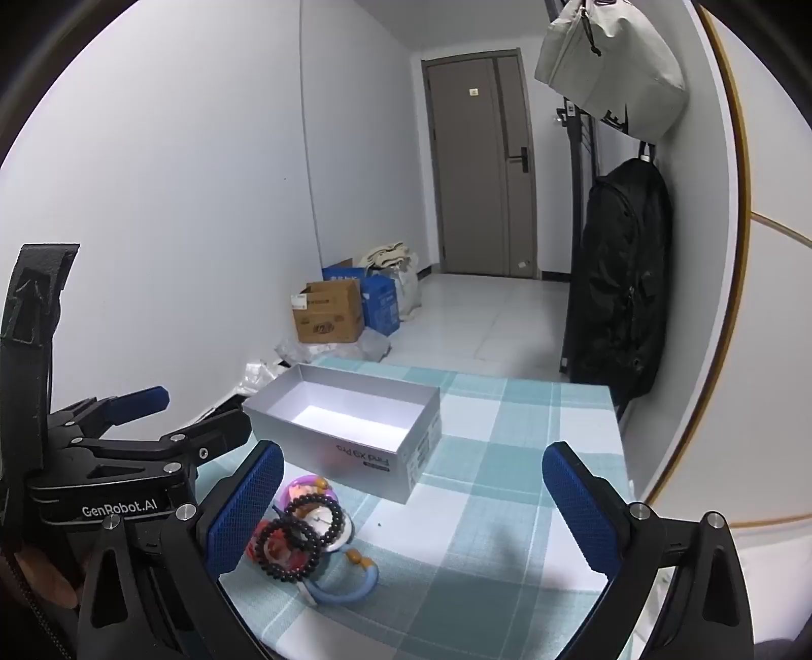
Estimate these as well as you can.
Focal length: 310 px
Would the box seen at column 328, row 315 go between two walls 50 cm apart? yes
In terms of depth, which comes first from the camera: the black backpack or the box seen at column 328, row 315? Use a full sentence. In this photo, of the black backpack and the box seen at column 328, row 315, the one closer to the camera is the black backpack.
